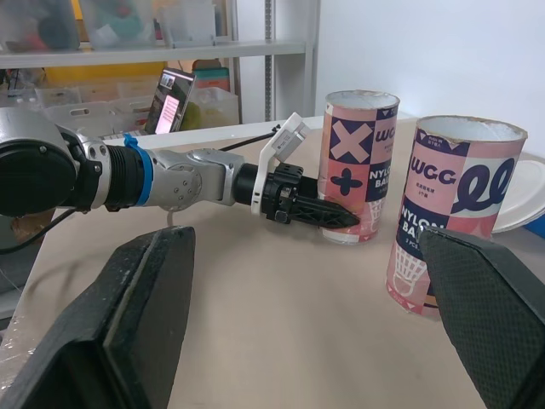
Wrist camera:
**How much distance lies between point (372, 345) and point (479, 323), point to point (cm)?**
19.0 cm

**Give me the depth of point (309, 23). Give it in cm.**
104.1 cm

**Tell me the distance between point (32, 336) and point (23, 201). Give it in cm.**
10.7 cm

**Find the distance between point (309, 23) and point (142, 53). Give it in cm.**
51.7 cm

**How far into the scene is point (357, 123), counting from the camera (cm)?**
29.4 cm

